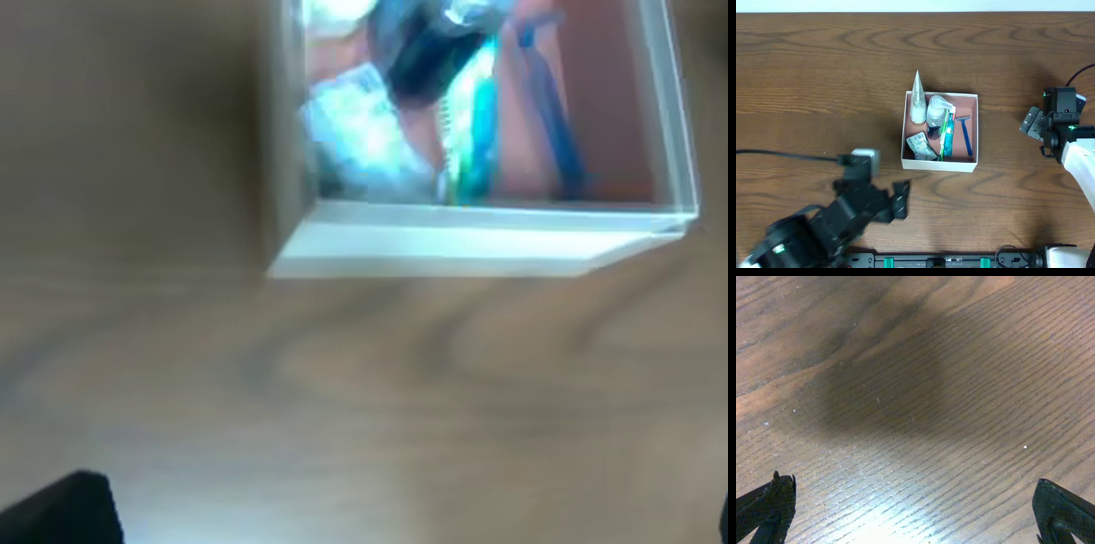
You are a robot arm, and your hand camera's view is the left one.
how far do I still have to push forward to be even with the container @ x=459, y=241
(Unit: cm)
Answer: 20.3
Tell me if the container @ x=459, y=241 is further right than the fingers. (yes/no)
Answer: Yes
